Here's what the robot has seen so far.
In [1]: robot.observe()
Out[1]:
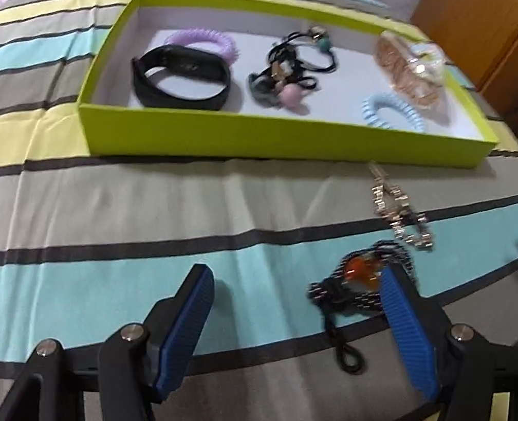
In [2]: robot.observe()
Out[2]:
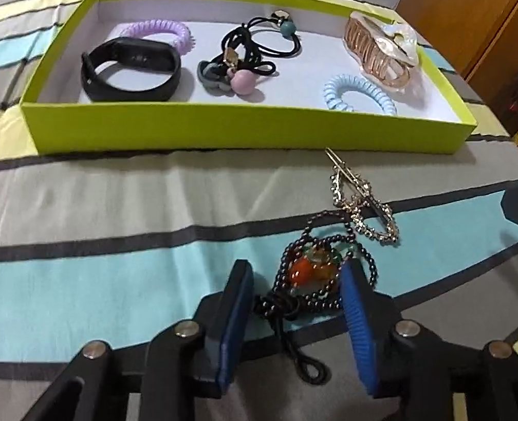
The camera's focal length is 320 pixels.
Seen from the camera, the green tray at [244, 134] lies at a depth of 15.3 cm.
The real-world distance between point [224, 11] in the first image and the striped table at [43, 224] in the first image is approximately 21.0 cm.
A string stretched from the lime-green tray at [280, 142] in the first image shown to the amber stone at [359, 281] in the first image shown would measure 7.9 cm.
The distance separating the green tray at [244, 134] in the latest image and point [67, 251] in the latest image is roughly 10.1 cm.
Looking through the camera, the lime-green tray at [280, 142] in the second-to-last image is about 16.0 cm away.
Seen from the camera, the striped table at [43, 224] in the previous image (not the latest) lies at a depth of 12.7 cm.
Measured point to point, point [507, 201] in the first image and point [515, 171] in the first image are 5.5 cm apart.
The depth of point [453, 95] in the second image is 19.4 cm.
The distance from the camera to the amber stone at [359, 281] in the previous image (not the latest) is 13.4 cm.
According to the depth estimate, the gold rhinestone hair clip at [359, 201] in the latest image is 16.2 cm from the camera.
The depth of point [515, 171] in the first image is 22.7 cm.
